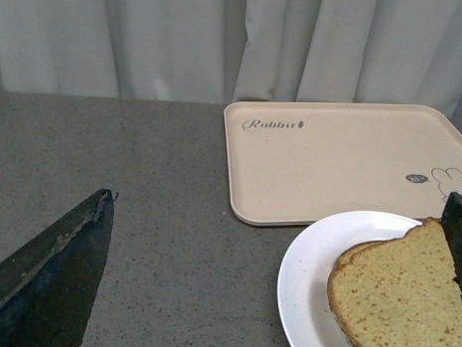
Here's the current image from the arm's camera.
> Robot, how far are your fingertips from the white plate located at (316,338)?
about 11.3 inches
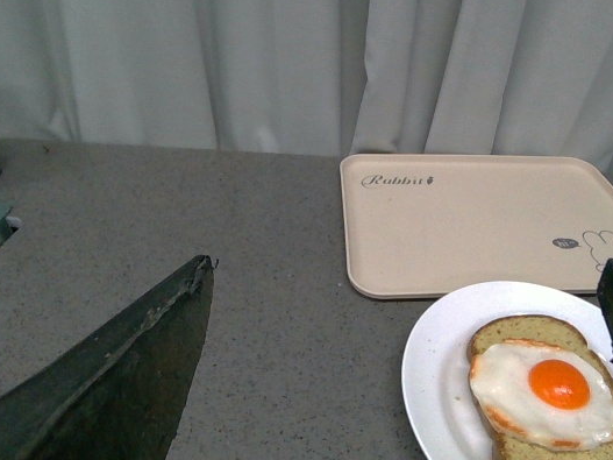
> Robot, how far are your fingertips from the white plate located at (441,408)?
about 11.5 inches
